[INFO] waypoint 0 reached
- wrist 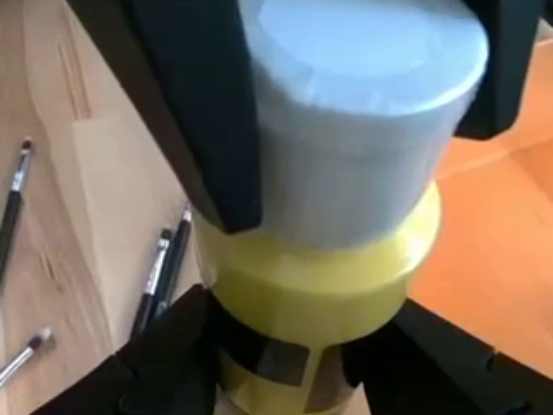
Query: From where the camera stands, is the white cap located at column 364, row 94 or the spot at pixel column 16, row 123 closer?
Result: white cap located at column 364, row 94
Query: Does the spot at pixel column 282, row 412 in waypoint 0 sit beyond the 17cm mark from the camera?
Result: No
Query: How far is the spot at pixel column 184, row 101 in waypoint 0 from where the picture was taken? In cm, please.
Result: 4.5
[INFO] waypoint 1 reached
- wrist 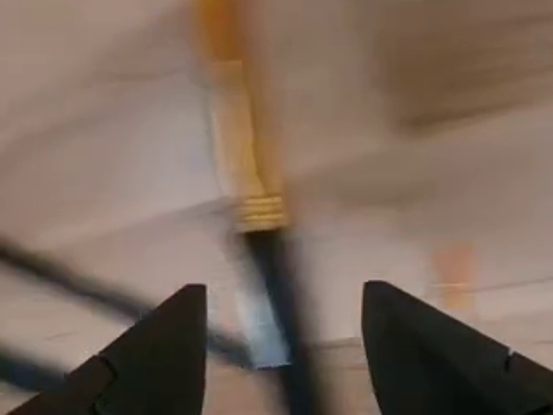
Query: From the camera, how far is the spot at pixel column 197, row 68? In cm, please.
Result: 12.7
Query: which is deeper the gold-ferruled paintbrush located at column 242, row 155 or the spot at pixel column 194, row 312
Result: gold-ferruled paintbrush located at column 242, row 155
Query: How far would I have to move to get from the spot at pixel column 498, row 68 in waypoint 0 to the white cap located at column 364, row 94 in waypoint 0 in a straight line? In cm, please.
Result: 2.2
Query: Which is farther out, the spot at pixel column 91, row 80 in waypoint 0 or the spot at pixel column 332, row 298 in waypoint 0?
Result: spot at pixel column 91, row 80 in waypoint 0
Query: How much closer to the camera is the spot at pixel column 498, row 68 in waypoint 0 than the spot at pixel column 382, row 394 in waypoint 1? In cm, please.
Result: 3.5
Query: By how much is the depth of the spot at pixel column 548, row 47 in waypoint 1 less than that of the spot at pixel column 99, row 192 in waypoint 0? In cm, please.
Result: 17.5
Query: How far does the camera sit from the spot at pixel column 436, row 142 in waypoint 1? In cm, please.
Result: 11.9
